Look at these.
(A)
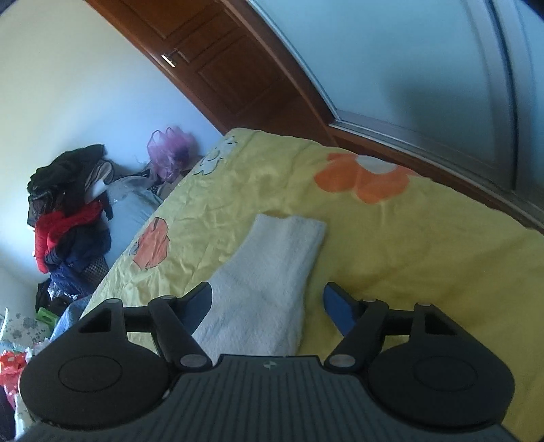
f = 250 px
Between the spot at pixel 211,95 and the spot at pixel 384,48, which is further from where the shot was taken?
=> the spot at pixel 211,95
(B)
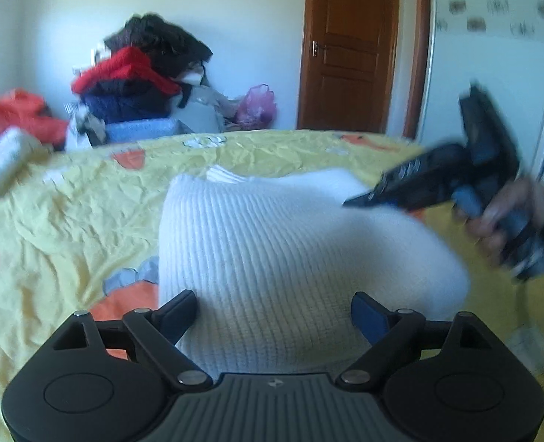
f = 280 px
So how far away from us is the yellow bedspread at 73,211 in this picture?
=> 1 ft
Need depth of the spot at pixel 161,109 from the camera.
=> 5 ft
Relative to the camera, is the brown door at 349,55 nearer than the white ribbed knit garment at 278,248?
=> no
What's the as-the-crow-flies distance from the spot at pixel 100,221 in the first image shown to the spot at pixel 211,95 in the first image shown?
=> 4 ft
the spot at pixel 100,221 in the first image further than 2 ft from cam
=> yes
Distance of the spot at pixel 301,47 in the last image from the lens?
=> 7 ft
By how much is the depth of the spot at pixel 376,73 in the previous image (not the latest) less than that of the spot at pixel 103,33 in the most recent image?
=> 3 ft
